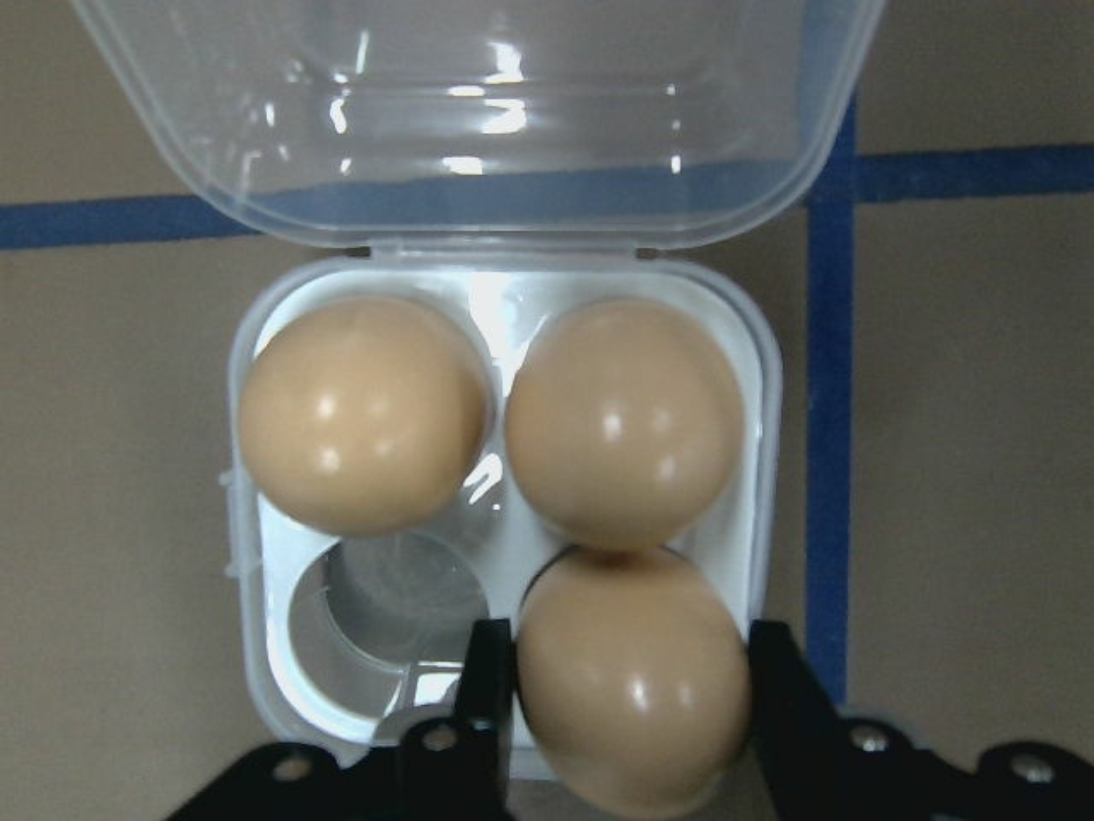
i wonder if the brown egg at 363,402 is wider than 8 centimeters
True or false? false
